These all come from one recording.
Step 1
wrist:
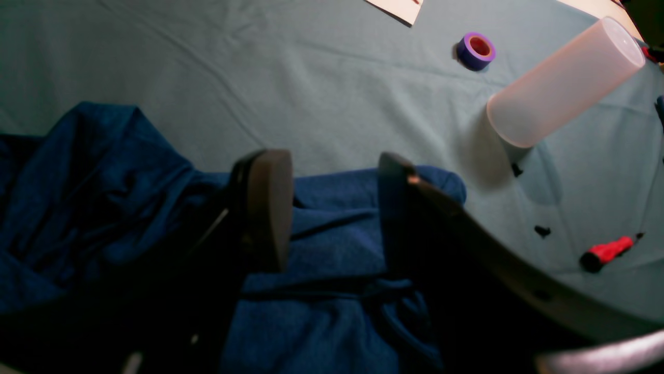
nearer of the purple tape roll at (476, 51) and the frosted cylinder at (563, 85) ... the frosted cylinder
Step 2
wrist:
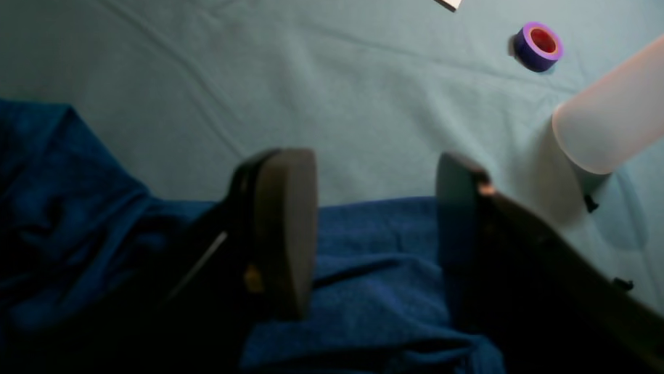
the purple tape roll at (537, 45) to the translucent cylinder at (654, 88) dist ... 143 mm
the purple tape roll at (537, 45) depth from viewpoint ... 404 mm
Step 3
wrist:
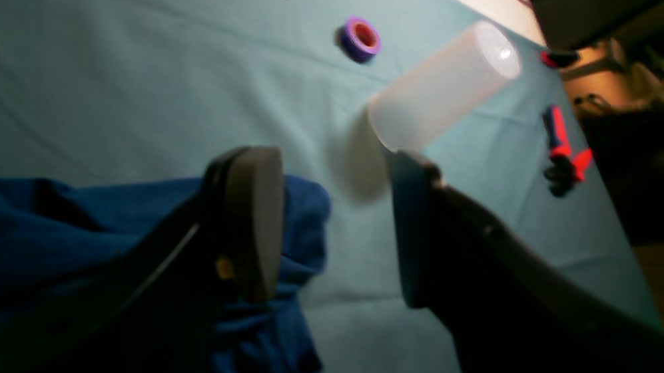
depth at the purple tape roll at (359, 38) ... 436 mm
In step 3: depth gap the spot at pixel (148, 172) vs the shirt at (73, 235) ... 68 mm
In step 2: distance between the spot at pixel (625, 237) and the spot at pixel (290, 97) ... 313 mm
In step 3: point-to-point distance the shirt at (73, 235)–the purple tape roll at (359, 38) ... 362 mm
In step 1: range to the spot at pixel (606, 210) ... 356 mm
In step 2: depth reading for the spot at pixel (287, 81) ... 308 mm
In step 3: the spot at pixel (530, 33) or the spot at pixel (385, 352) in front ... the spot at pixel (385, 352)
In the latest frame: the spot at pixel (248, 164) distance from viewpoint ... 88 mm
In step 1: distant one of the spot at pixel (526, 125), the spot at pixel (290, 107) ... the spot at pixel (526, 125)
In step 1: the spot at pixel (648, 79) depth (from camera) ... 515 mm
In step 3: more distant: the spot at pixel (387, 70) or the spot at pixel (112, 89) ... the spot at pixel (387, 70)
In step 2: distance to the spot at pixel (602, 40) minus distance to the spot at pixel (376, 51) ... 106 mm
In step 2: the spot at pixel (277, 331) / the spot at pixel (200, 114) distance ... 152 mm
